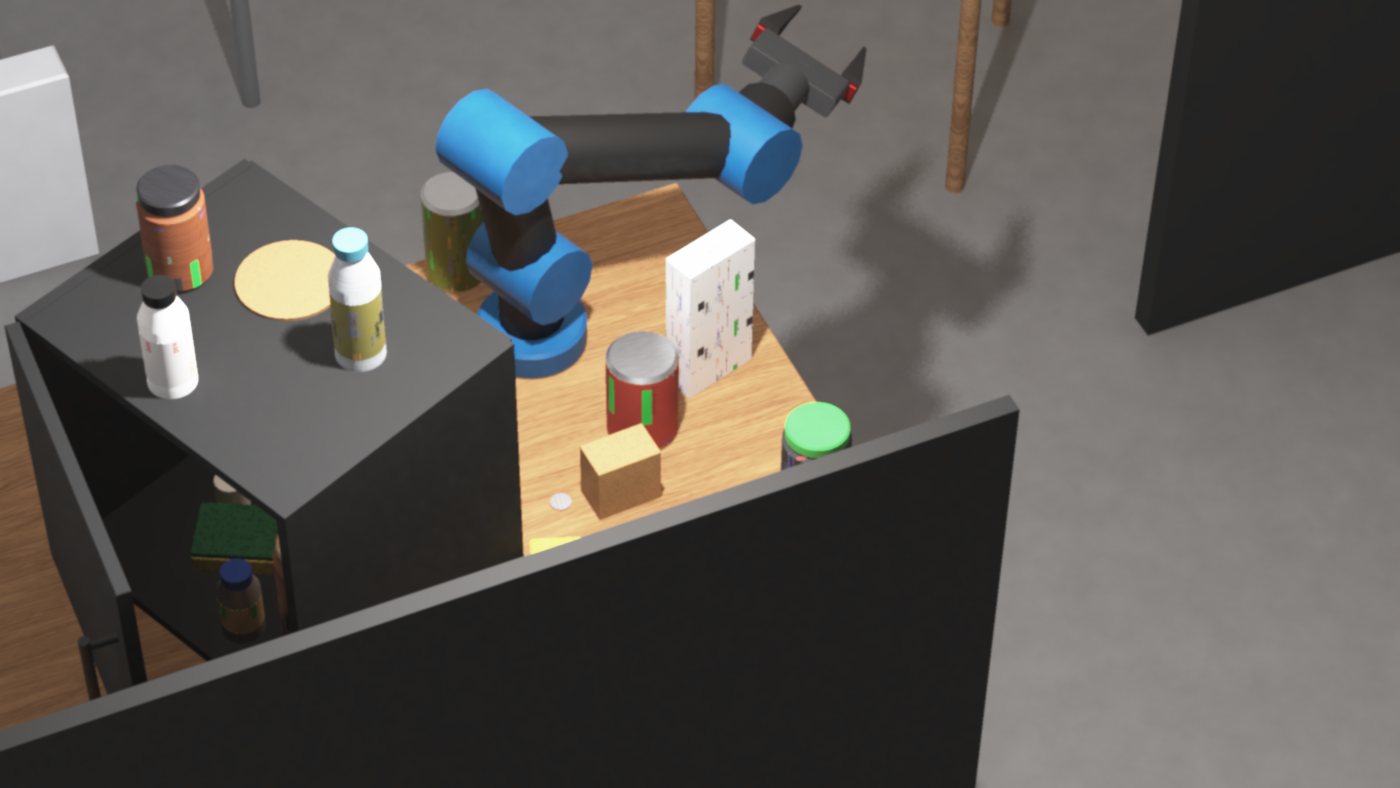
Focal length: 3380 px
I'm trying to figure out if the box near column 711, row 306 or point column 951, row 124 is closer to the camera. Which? The box near column 711, row 306.
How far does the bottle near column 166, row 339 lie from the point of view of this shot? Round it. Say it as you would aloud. Two hundred ninety-nine centimetres.
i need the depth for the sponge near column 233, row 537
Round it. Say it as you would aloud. Three hundred thirty-two centimetres.
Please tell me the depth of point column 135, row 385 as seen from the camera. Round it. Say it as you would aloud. Three hundred six centimetres.
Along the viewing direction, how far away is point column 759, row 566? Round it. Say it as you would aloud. Three hundred two centimetres.
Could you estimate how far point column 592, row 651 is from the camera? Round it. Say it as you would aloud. Three hundred centimetres.
